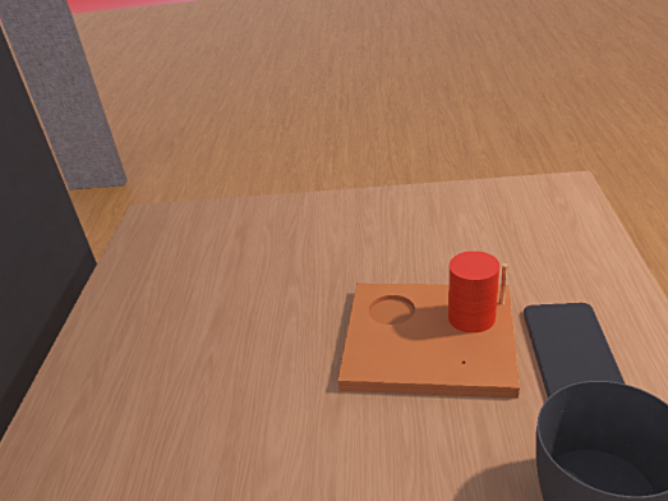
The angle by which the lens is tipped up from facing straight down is 56°.
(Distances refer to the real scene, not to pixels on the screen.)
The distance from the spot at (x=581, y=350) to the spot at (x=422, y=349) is 6.0 in.
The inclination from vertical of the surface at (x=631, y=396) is 2°.
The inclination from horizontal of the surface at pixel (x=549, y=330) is 0°.
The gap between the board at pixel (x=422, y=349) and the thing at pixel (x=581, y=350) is 0.5 in.
